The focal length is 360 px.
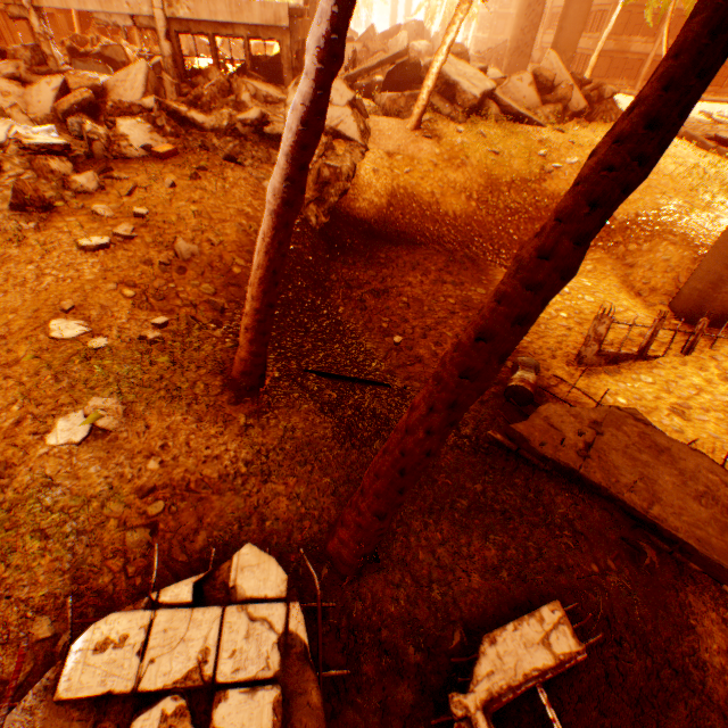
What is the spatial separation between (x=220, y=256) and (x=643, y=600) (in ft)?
29.7

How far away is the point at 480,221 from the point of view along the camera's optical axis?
13227 mm

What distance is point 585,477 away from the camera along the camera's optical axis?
5.35 meters

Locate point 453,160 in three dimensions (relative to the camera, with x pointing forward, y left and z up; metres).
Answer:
(13.33, -3.27, 7.43)

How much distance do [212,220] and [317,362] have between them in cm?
444

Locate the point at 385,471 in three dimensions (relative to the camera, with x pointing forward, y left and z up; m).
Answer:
(3.09, -0.18, -0.91)

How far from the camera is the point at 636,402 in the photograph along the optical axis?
8.12 metres

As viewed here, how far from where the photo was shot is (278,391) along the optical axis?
19.5 ft

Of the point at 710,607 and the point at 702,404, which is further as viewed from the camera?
the point at 702,404

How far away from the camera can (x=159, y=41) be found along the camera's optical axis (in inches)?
585

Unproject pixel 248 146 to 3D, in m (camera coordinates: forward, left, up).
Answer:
(11.04, 3.50, 6.61)

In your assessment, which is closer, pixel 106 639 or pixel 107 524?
pixel 106 639

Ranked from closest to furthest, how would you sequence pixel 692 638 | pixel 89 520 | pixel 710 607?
pixel 89 520 → pixel 692 638 → pixel 710 607

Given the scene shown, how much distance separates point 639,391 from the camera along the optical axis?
8.41m

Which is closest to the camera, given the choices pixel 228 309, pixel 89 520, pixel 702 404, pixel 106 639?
pixel 106 639

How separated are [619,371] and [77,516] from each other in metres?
10.7

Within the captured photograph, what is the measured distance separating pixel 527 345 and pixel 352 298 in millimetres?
4665

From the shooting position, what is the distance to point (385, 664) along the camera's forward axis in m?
3.63

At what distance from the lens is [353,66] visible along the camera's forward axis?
57.7 ft

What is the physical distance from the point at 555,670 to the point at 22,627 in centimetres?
494

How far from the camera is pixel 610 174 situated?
230 centimetres

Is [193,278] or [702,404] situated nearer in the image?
[193,278]

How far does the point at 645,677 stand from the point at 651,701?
7.7 inches
